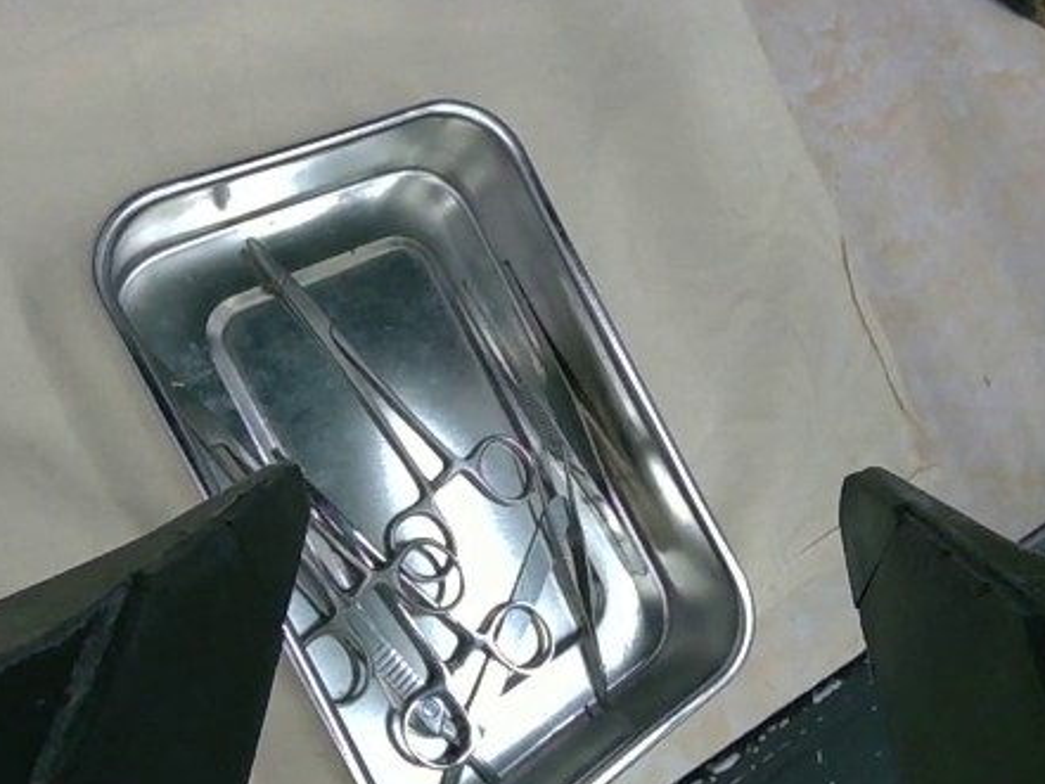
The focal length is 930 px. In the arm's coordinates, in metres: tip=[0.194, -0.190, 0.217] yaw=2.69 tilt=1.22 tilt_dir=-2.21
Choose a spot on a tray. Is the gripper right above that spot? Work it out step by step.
Tray: at (406, 228)
Going straight down, the gripper lands at: (317, 586)
Offset right in the picture ≈ 0.023 m
Offset up in the picture ≈ 0.140 m
Picture right, in the arm's axes = (cos(yaw), sin(yaw)) = (cos(2.69), sin(2.69)) = (-0.900, 0.436)
Picture up, in the arm's axes = (-sin(yaw), cos(yaw)) = (-0.436, -0.900)
Move = offset right × picture right + offset up × picture up = 0.023 × (-0.900, 0.436) + 0.140 × (-0.436, -0.900) = (-0.082, -0.116) m
Target = tip + move = (0.194, -0.190) + (-0.082, -0.116) = (0.112, -0.306) m
Length of the move = √((-0.082)² + (-0.116)²) = 0.142 m
Lined up (within 0.02 m)? 0.142 ≥ 0.02, so no
